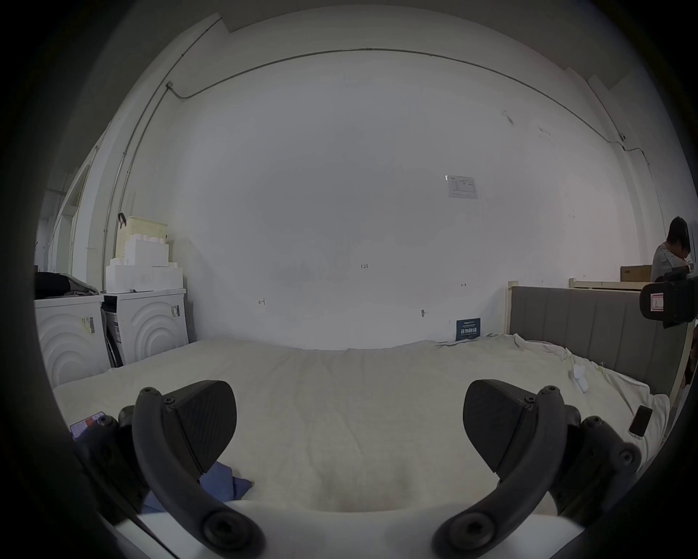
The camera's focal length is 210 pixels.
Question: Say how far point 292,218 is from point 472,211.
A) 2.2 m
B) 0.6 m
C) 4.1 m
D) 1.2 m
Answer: D) 1.2 m

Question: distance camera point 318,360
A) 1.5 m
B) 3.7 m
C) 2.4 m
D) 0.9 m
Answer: D) 0.9 m

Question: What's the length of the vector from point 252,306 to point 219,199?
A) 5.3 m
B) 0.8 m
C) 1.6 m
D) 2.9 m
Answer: B) 0.8 m

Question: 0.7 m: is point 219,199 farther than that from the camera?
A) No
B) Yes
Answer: B) Yes

